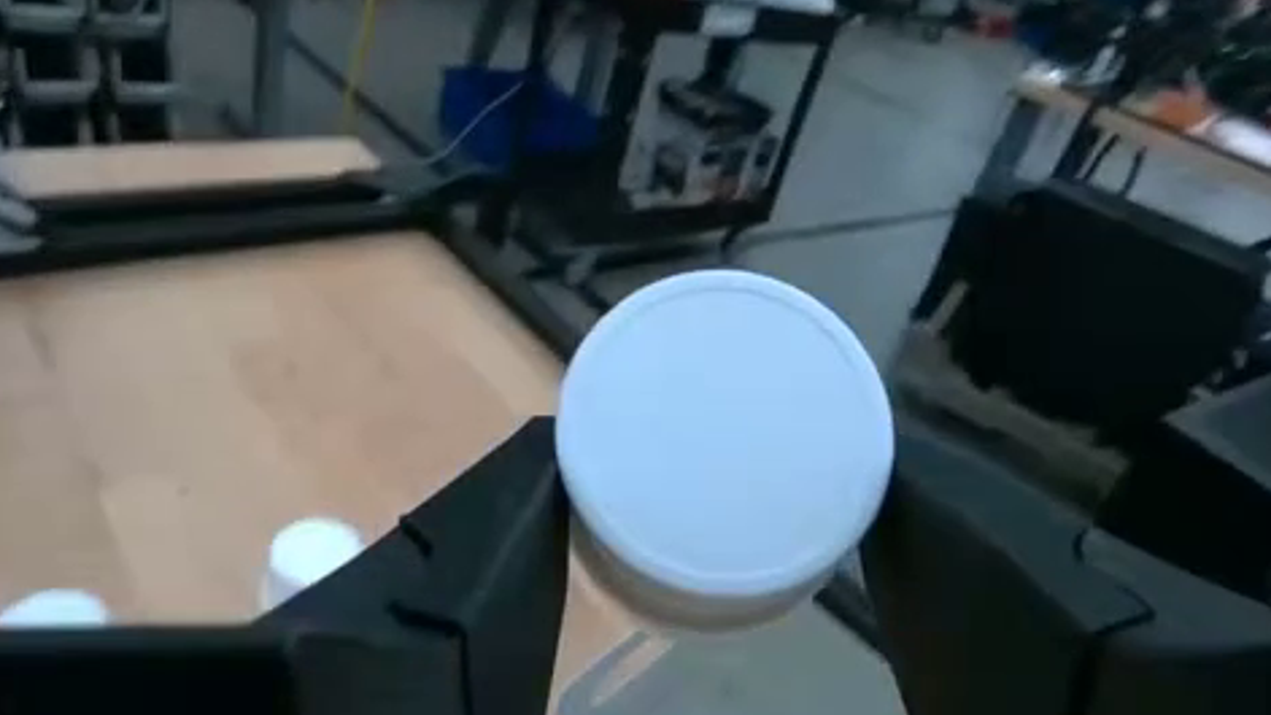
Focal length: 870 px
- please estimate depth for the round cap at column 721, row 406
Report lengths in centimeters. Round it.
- About 9cm.
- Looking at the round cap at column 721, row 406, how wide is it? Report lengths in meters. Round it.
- It measures about 0.03m.
